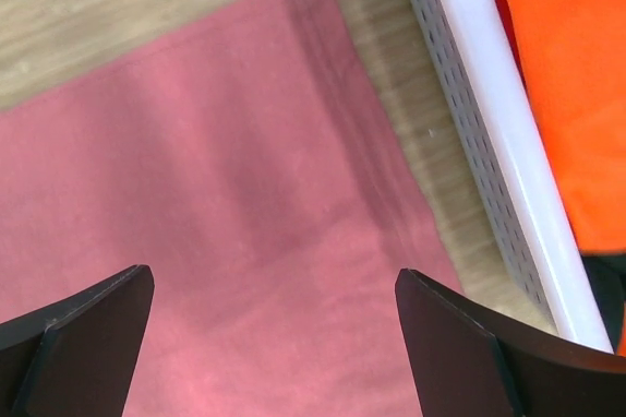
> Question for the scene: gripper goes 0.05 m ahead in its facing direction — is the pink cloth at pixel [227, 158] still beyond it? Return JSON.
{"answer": true}
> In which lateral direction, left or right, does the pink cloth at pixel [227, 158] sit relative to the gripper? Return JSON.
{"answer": "left"}
